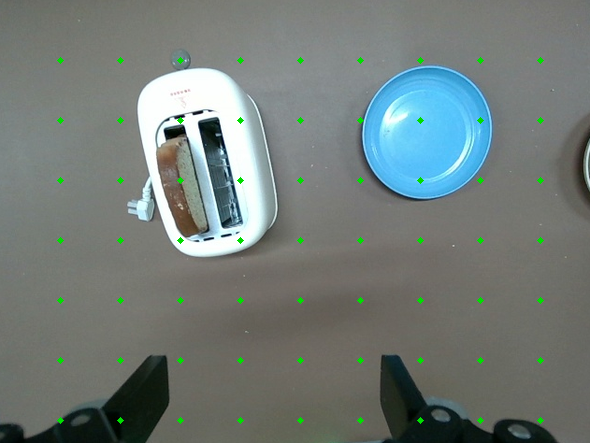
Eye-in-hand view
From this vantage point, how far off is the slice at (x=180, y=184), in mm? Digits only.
364
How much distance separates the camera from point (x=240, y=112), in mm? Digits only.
424
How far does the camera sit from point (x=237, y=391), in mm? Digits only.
643
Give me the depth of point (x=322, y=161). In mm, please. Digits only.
583
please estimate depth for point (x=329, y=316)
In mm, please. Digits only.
619
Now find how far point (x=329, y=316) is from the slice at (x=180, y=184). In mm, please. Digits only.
368
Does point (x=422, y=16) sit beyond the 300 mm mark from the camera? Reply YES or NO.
YES
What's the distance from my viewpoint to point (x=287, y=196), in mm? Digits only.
592
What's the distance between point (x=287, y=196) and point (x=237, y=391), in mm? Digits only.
360
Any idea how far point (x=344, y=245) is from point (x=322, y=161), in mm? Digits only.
143
